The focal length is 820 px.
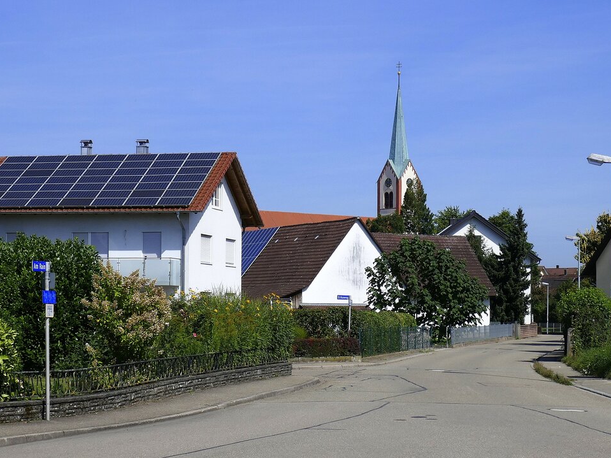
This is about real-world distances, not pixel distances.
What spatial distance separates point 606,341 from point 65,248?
2176cm

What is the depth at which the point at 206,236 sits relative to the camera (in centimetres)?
3751

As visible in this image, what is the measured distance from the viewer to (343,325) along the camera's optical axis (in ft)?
121

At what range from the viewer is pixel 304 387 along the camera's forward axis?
2312cm

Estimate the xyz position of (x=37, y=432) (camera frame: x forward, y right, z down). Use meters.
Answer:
(13.36, -4.32, 3.30)

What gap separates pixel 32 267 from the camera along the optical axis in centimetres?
1740

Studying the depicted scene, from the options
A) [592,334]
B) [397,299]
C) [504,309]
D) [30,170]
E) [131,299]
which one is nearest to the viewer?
[131,299]

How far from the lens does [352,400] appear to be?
62.5 ft

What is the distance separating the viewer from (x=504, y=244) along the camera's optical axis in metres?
73.4

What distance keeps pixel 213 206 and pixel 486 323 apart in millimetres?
34637

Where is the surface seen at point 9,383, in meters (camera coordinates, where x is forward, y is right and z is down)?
(14.70, -5.26, 2.74)

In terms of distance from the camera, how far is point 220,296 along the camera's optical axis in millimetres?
24656

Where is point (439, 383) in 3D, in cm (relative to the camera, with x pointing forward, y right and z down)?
(2403, 394, 454)

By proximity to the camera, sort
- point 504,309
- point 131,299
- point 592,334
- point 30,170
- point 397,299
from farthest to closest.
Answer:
point 504,309, point 397,299, point 30,170, point 592,334, point 131,299

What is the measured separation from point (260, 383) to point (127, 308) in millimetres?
6336

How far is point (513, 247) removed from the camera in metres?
71.0

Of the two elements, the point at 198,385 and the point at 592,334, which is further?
the point at 592,334

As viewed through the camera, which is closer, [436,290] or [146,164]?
[146,164]

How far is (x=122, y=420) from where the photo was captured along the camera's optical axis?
50.2 feet

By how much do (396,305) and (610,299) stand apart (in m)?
12.8

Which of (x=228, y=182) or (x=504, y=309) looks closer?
(x=228, y=182)

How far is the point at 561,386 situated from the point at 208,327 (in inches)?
401

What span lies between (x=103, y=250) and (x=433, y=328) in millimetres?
19738
